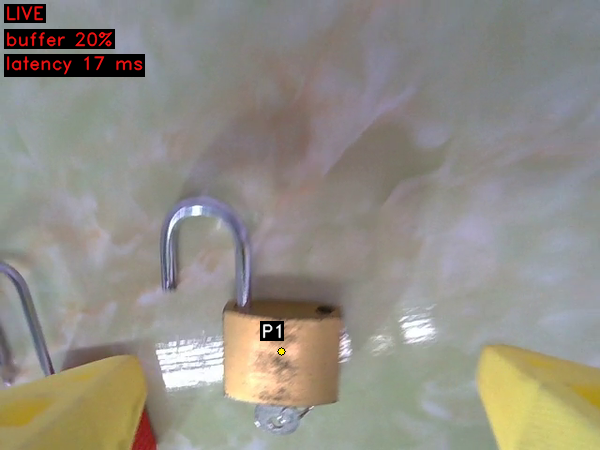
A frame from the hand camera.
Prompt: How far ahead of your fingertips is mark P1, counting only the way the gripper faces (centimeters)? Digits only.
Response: 4

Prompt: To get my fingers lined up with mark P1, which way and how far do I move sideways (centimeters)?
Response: left 1

